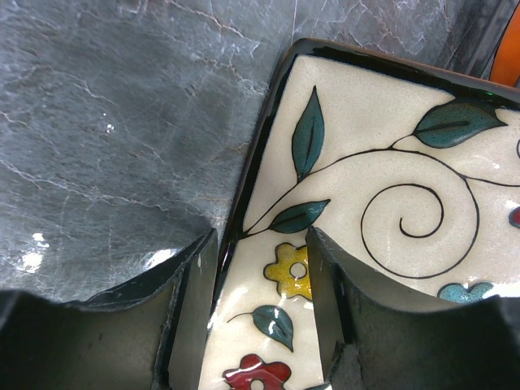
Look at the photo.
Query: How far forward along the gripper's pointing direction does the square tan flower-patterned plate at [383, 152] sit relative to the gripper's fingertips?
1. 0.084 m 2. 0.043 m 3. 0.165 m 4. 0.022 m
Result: 4.
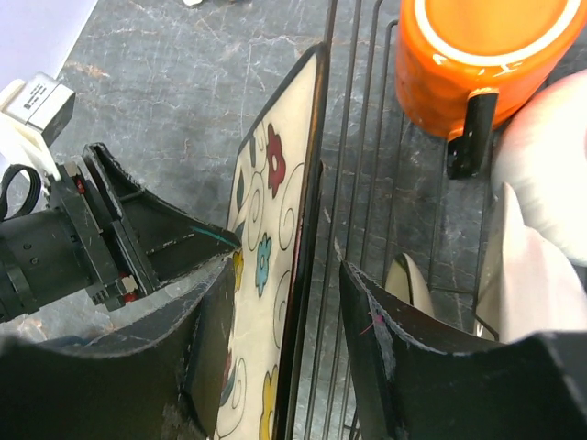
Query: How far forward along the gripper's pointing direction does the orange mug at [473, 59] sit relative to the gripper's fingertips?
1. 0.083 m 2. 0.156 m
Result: 1.
